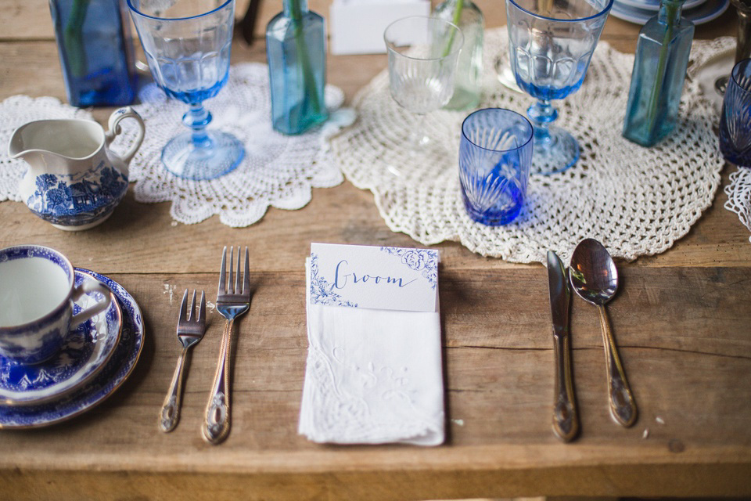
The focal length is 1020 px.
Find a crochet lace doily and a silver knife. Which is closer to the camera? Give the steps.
Crochet lace doily: at (554, 202), depth ≈ 102.1 cm
Silver knife: at (562, 349), depth ≈ 87.8 cm
Comparison: 87.8 < 102.1
Closer to the camera: silver knife
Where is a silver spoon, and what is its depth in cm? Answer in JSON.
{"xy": [599, 293], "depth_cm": 92.1}
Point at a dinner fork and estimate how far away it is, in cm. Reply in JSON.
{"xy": [221, 377], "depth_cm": 85.9}
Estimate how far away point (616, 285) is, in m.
0.925
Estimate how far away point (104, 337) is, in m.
0.864
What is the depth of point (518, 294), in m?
0.930
